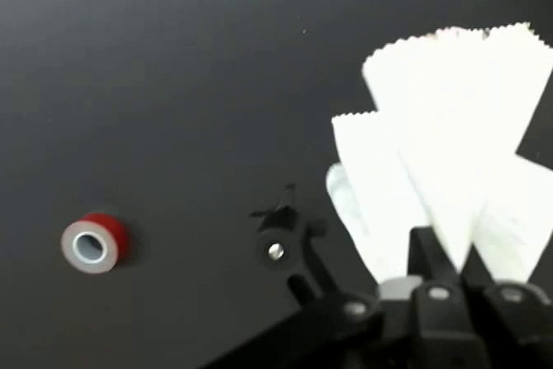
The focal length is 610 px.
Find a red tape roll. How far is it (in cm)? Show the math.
Location: (96, 234)
Edges: (68, 261), (123, 225)
Span in pixels = sqrt((123 - 68)^2 + (261 - 225)^2) = 66 px
Real span ≈ 6.0 cm
Depth = focal length * real span / span in pixels = 610 * 6.0 / 66 = 55.5 cm
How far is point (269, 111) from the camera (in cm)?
51.1
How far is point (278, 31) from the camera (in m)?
0.487
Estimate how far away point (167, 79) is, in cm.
51.0
